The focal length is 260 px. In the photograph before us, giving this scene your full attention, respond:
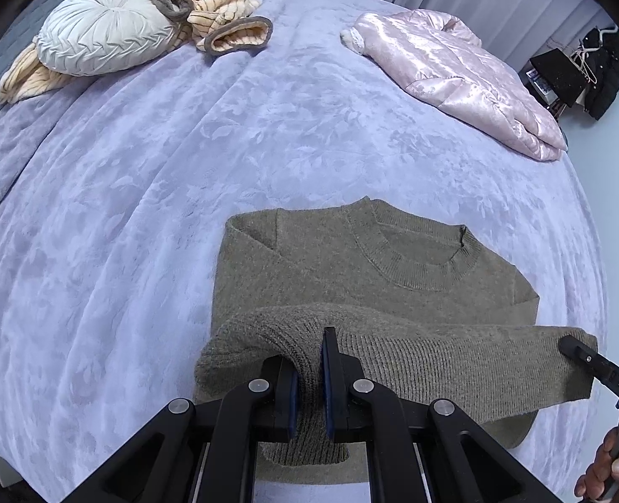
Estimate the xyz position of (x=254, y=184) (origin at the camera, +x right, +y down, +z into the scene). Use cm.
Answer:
(-6.0, -7.3, 27.3)

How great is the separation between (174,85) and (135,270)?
0.329 meters

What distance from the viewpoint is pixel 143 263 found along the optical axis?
0.737 feet

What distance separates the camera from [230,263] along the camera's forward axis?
9.33 inches

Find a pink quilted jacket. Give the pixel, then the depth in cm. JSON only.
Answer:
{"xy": [456, 78], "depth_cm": 37.0}

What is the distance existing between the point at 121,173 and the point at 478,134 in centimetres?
59.9

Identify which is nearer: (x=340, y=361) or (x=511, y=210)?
(x=340, y=361)

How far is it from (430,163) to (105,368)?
18.64 inches

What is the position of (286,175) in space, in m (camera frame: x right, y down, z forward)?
(-0.026, -0.085, 0.283)

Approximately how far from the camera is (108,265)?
0.709 ft

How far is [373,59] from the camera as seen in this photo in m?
0.439

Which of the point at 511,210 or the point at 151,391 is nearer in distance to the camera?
the point at 151,391

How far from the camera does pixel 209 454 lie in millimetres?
45

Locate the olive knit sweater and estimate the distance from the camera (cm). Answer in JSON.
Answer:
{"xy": [351, 275], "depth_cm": 25.2}

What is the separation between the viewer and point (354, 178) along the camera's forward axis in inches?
11.60

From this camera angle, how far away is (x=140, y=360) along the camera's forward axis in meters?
0.192

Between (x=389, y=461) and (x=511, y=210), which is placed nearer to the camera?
(x=389, y=461)

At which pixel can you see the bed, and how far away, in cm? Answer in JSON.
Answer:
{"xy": [141, 191], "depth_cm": 25.4}

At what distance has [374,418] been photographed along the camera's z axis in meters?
0.060

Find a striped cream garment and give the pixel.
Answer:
(225, 19)

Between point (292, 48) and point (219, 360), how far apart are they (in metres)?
0.546

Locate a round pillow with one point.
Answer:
[103, 36]
